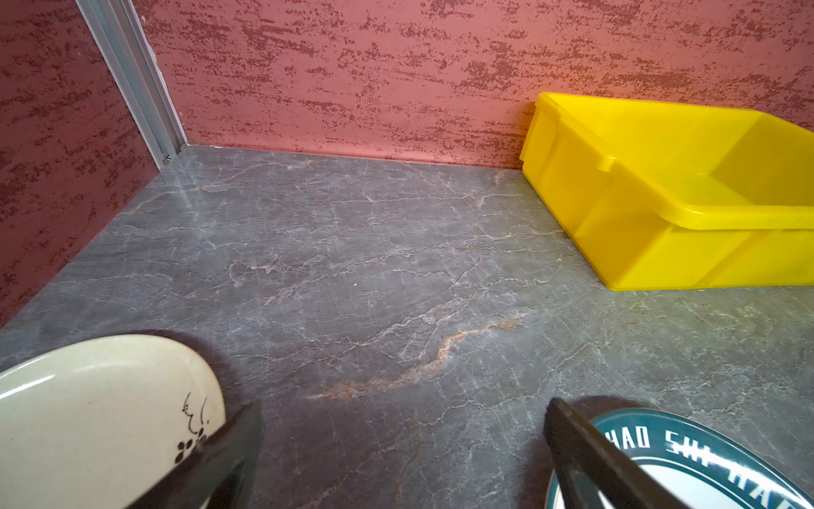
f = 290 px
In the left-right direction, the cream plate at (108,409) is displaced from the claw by 172 mm left.
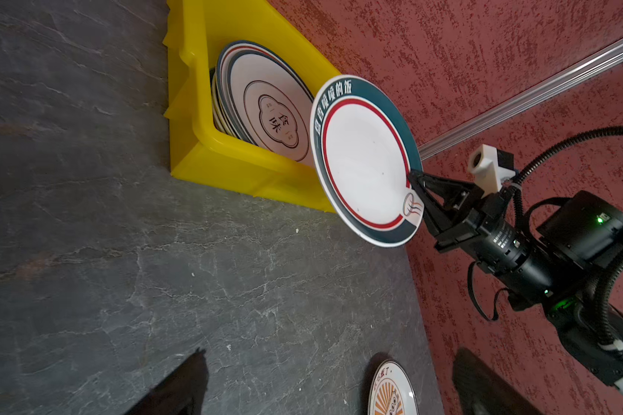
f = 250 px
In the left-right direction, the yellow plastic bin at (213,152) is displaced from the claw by 107 mm left.
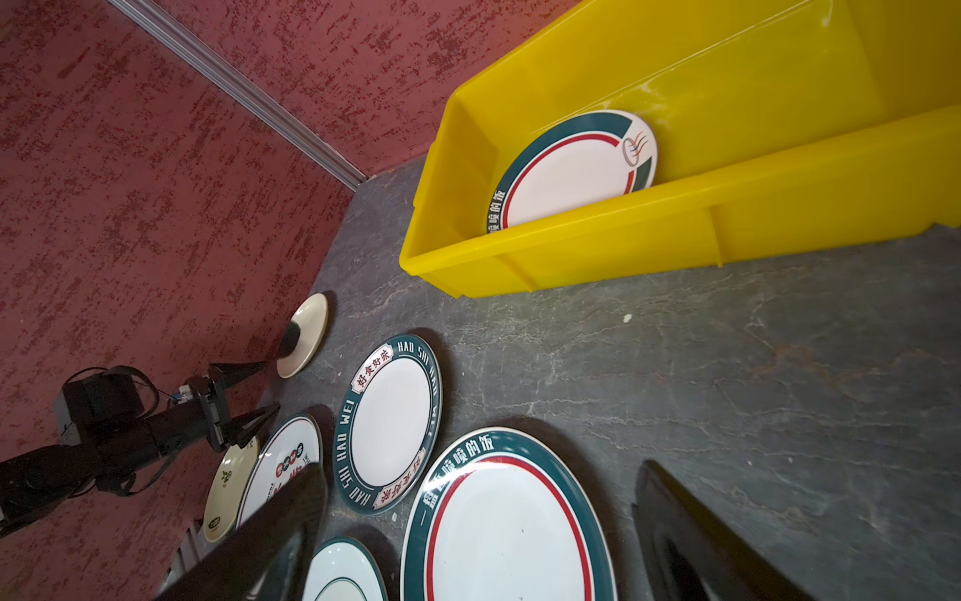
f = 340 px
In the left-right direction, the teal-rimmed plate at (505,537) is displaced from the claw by 22 mm right.
